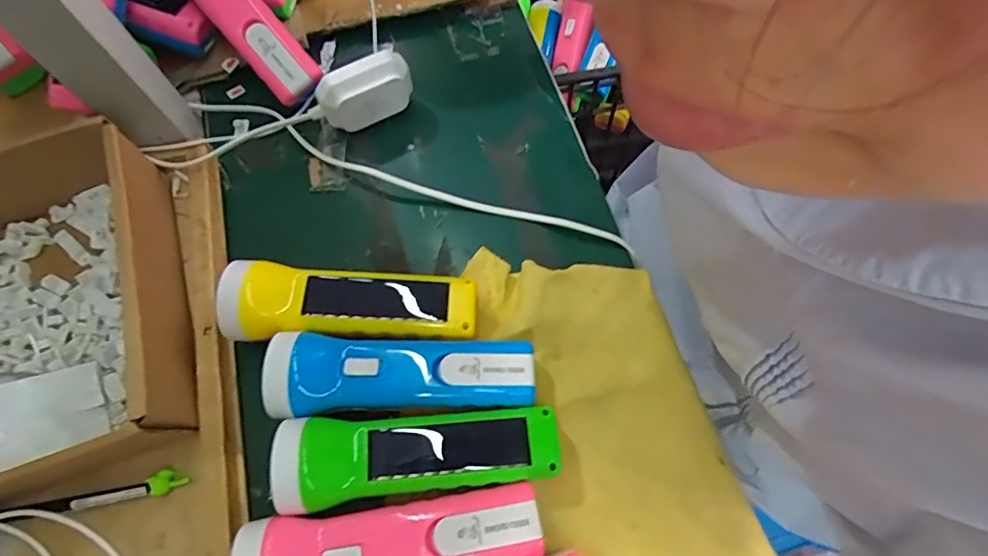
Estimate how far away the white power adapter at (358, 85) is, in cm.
41.4
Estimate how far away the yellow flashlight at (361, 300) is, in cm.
34.5
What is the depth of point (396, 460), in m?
0.287
